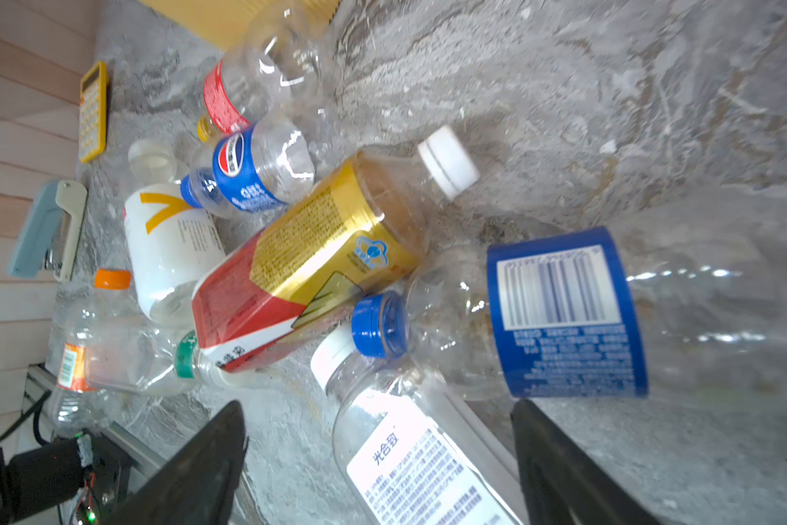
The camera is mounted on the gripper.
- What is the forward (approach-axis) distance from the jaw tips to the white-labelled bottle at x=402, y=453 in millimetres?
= 39
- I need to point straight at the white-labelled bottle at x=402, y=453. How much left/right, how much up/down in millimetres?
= right: 15, down: 82
